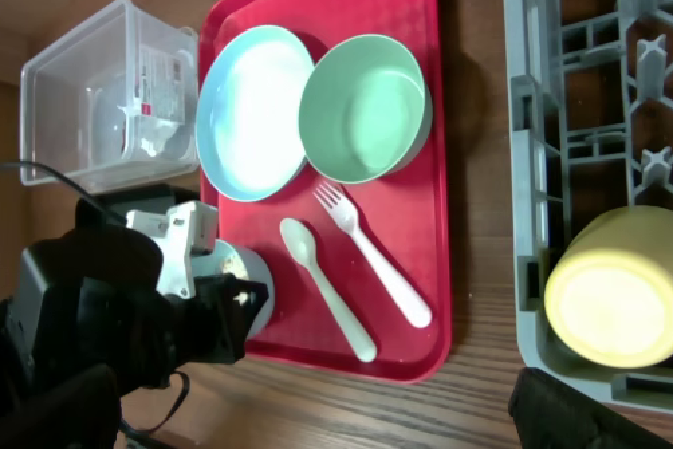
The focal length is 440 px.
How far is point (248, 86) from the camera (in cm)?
48.9
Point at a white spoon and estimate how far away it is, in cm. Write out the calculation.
Position in the image: (298, 236)
Endpoints: (286, 219), (367, 361)
Size in the image = √((367 - 286)² + (361 - 219)²) = 163 px
Real size ≈ 15.6 cm
Distance = focal length × real size / size in the image = 440 × 15.6 / 163 = 42.1 cm
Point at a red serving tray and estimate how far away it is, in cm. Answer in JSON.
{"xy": [327, 14], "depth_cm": 42.5}
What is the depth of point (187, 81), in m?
0.527
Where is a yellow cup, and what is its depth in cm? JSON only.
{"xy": [637, 278], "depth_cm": 18.8}
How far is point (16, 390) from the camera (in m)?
0.244
